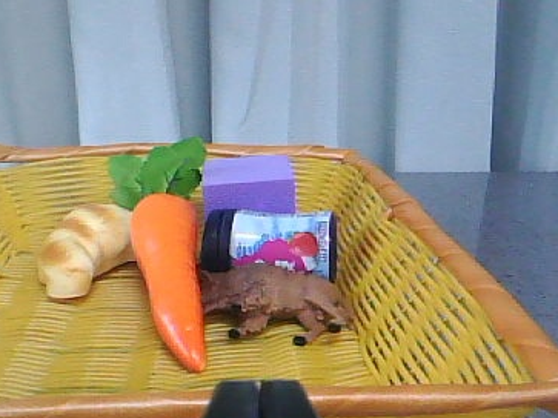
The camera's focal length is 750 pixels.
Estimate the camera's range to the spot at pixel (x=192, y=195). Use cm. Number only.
50.3
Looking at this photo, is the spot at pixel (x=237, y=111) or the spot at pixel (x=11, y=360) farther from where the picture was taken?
spot at pixel (x=237, y=111)
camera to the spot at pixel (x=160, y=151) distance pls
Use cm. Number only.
49.6
